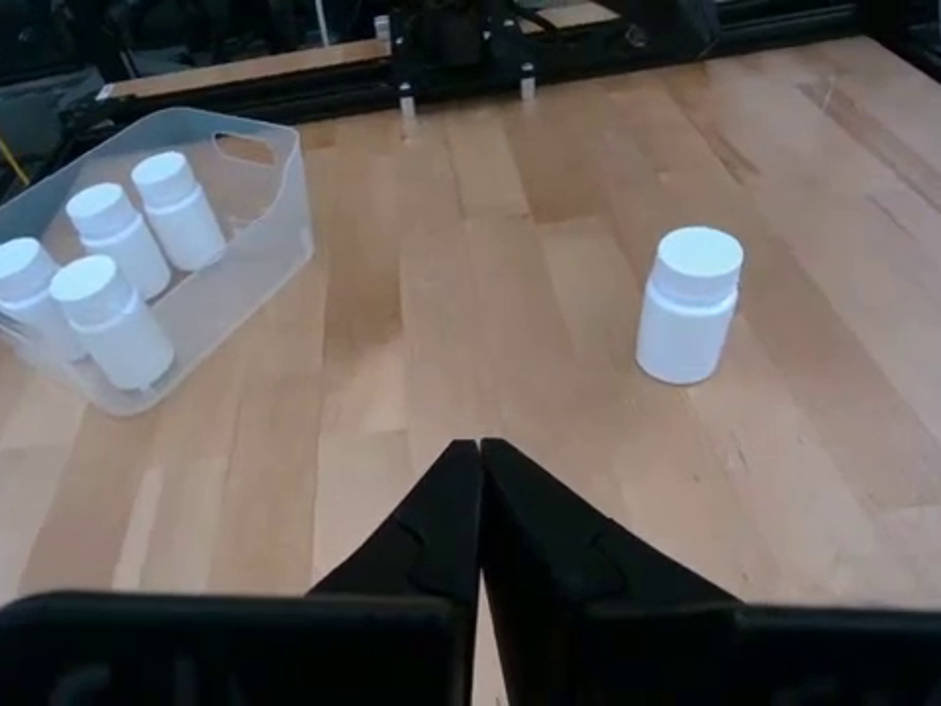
How far is the white cap seen at (696, 267) from me, looking through this camera in inches? Format: JSON

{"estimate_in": 10.8}

Can I get the width of the white cap seen at (696, 267) in inches? Format: JSON

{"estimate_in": 1.3}

